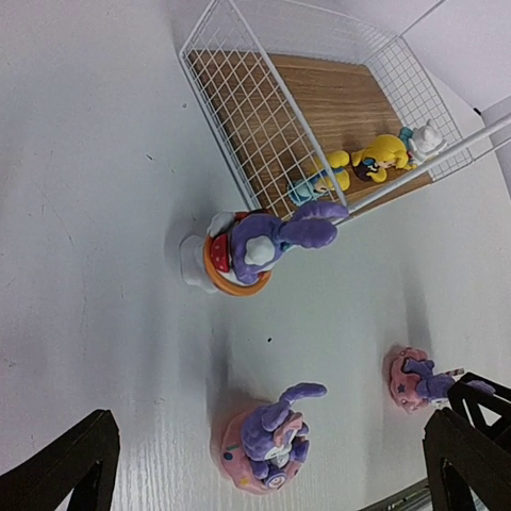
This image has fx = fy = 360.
**Would an on-camera flash light the figurine at x=306, y=191 more strongly than the toy at x=232, y=261?
A. yes B. no**
B.

**Which would a lidar pulse from the camera bounce back from later: the figurine at x=306, y=191 or the toy at x=232, y=261?
A. the figurine B. the toy**
A.

